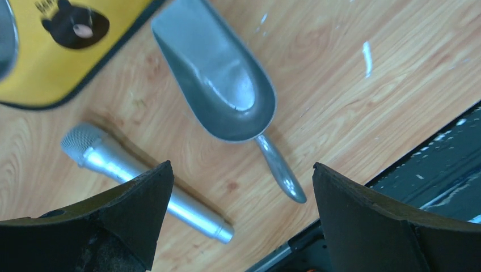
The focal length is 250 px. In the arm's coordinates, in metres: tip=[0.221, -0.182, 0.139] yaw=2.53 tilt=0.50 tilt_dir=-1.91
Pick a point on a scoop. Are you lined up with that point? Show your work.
Scoop: pixel (221, 79)
Spot straight below the gripper: (257, 115)
Gap right in the picture ≈ -0.038 m
Gap up in the picture ≈ 0.032 m
Picture right, in the arm's axes = (cos(yaw), sin(yaw)) = (cos(2.53), sin(2.53)) = (-0.819, 0.574)
Picture up, in the arm's axes = (-sin(yaw), cos(yaw)) = (-0.574, -0.819)
Move = gap right × picture right + gap up × picture up = -0.038 × (-0.819, 0.574) + 0.032 × (-0.574, -0.819) = (0.013, -0.048) m
Goal = tip + move = (0.221, -0.182) + (0.013, -0.048) = (0.234, -0.230) m
Distance to move = √(0.013² + (-0.048)²) = 0.050 m
Lined up (within 0.02 m)? 0.050 ≥ 0.02, so no
